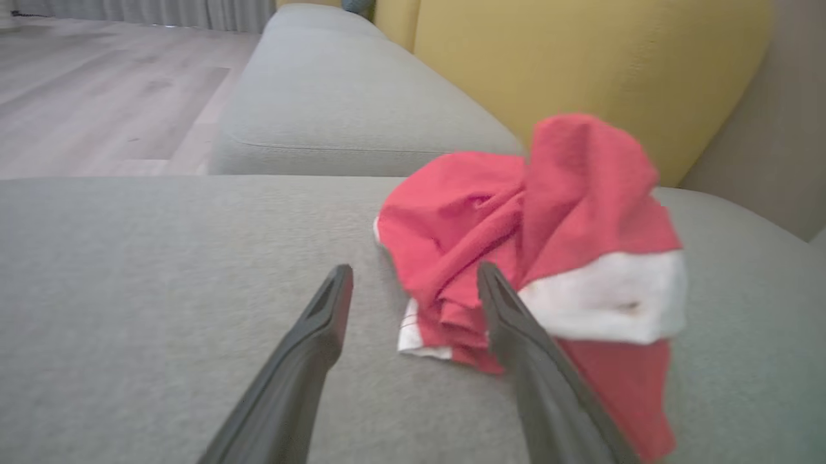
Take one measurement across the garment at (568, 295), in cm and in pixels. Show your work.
Actual size ≈ 12.8 cm
Opposite edges: (401, 331), (684, 271)
Apparent size = √((684 - 401)² + (331 - 271)²) = 289 px
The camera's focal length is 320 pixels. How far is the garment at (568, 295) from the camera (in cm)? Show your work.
Depth = focal length · actual size / apparent size = 320 · 12.8 / 289 = 14.2 cm
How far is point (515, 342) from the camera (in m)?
0.077
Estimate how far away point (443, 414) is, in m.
0.147
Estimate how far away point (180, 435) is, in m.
0.124
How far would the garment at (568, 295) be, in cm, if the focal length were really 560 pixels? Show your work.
Depth = focal length · actual size / apparent size = 560 · 12.8 / 289 = 24.8 cm
